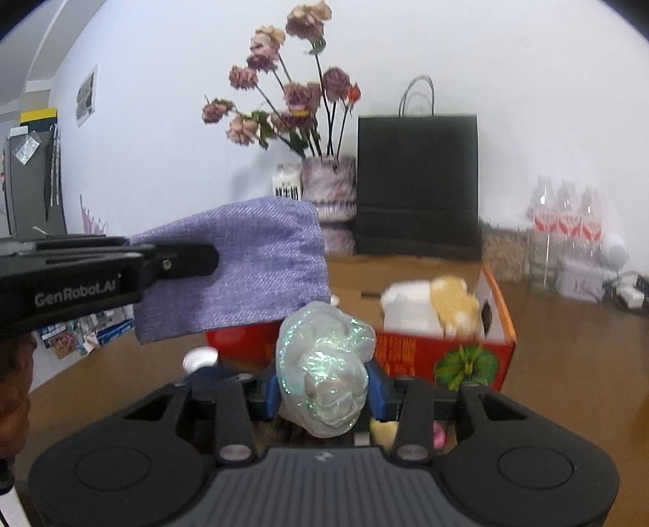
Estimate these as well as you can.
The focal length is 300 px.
Seen from the camera, the point at (206, 91) lies at a depth of 80.4 cm.
Seen from the camera, the point at (145, 192) lies at a depth of 111.4 cm.
Seen from the camera, the point at (400, 127) lies at a depth of 52.5 cm.
Seen from the camera, the point at (116, 211) lies at a depth of 128.5 cm.
Seen from the camera, the point at (174, 390) lies at a depth of 7.9 cm.
Seen from the camera, the point at (92, 380) lies at a depth of 28.9 cm.
